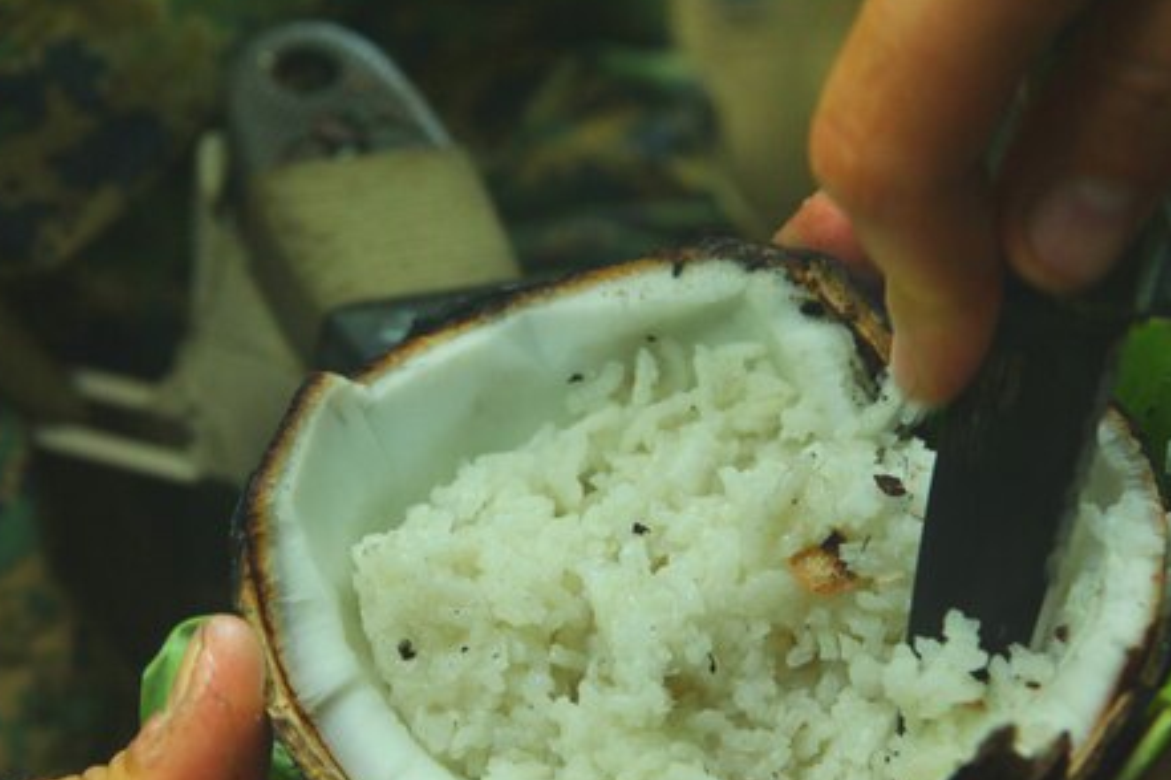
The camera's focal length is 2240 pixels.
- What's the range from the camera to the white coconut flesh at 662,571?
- Around 11.7 inches
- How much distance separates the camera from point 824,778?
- Around 11.3 inches
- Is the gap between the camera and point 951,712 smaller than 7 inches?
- No
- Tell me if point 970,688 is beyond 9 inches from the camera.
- Yes
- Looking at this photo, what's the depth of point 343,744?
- Around 11.3 inches
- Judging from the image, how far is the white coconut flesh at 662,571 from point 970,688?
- Around 1.8 inches
